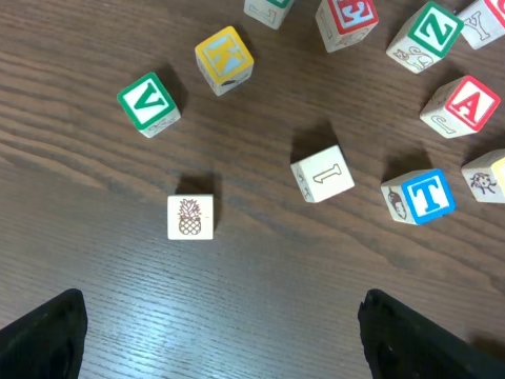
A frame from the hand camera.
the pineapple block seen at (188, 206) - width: 3 centimetres
